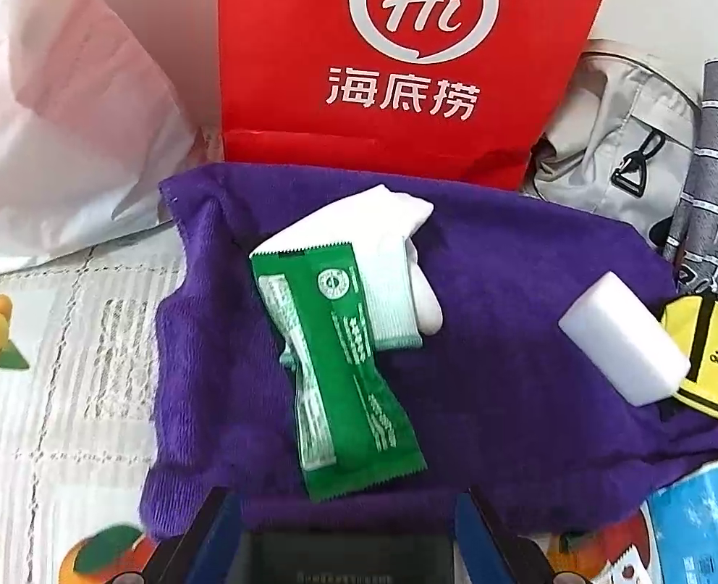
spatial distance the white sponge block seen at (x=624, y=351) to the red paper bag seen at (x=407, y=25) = 9.1 inches
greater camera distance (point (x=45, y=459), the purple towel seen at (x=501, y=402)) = The purple towel seen at (x=501, y=402)
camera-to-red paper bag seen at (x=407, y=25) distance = 9.0 inches
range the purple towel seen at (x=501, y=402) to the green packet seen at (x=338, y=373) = 3.9 inches
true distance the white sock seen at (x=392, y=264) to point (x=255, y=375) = 3.5 inches
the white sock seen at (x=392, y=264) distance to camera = 9.2 inches
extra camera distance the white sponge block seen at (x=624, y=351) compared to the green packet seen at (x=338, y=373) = 1.4 inches
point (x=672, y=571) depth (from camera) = 6.9 inches
